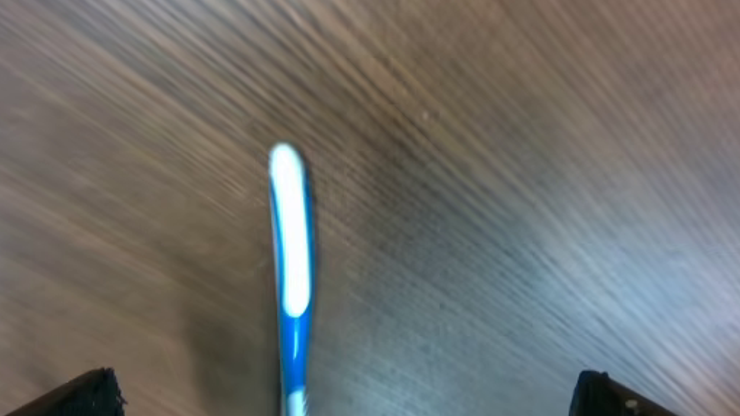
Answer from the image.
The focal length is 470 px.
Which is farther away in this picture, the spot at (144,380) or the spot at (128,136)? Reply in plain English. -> I'd go with the spot at (144,380).
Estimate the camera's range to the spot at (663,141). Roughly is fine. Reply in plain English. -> 5 inches from the camera.
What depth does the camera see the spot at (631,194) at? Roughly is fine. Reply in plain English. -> 6 inches or so.
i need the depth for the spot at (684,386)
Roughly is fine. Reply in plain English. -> I'd estimate 7 inches.
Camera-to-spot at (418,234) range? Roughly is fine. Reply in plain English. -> It's roughly 6 inches from the lens.
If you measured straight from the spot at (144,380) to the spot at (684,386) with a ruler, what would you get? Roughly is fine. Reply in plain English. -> Around 8 inches.
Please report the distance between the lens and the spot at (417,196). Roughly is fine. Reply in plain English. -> Depth: 5 inches.
